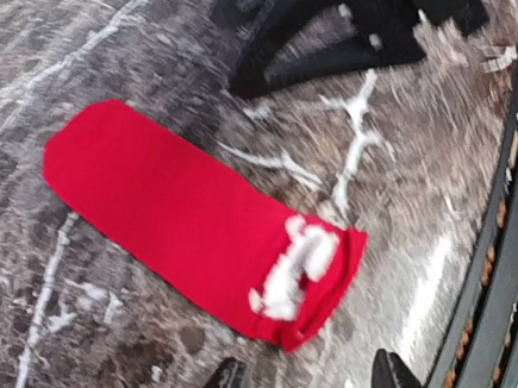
[INFO] the red sock left/right of gripper: left
[INFO] the red sock forward offset from the jaw tips along the approach axis: 0.137m
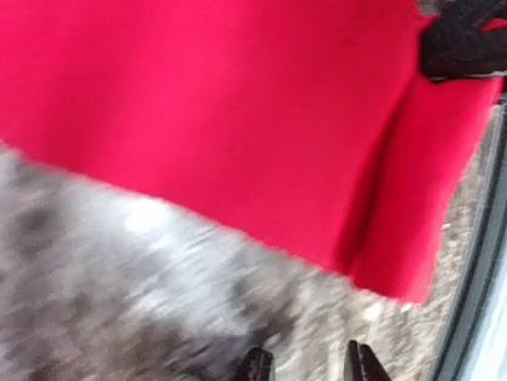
[INFO] the red fabric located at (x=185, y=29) left/right of gripper: left
[INFO] the red fabric forward offset from the jaw tips along the approach axis: 0.007m
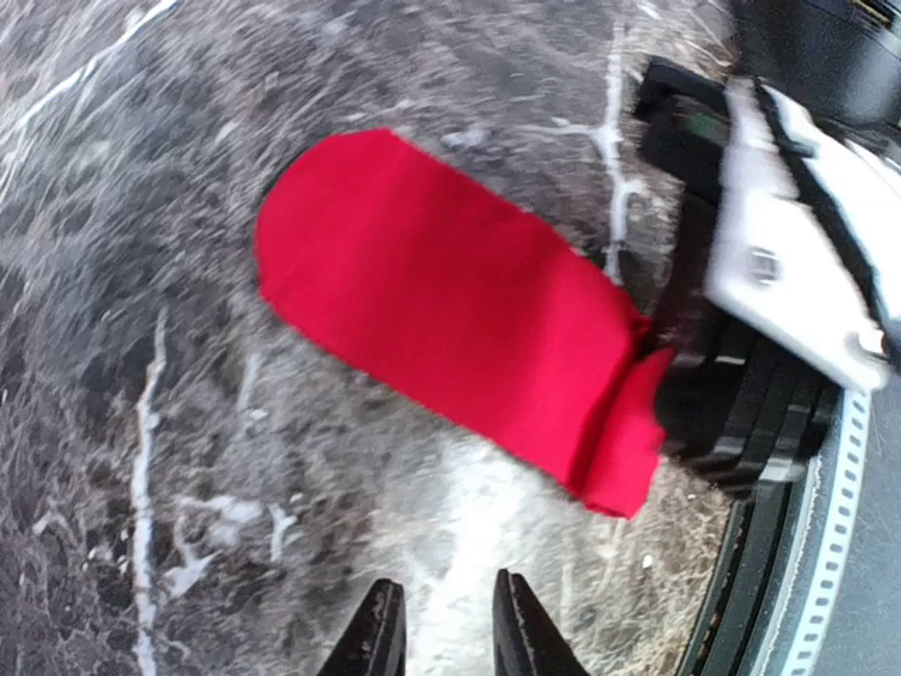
[INFO] the red fabric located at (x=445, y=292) forward offset from the jaw tips along the approach axis: 0.092m
